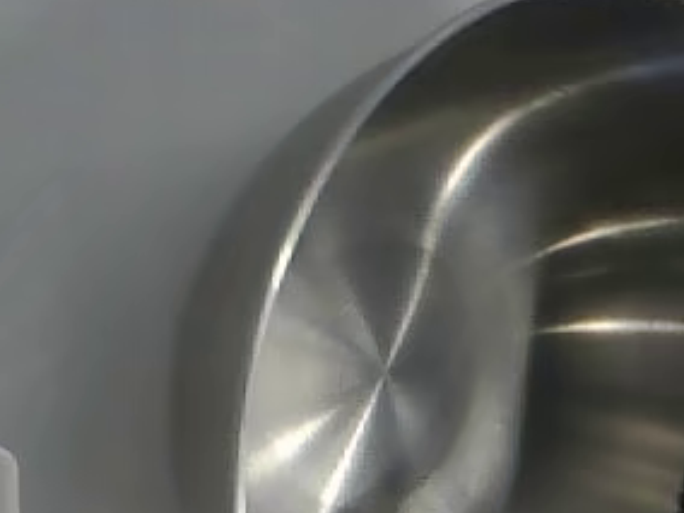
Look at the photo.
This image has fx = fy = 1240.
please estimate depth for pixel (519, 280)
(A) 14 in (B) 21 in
A
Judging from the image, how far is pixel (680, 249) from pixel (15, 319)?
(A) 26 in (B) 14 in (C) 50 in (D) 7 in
D
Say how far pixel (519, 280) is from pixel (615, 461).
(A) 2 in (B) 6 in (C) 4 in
A
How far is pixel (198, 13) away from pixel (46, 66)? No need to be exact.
2 in.
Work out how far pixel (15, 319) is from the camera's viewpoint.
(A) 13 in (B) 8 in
A
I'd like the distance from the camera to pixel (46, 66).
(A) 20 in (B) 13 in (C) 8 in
B
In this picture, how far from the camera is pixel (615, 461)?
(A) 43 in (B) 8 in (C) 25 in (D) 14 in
D
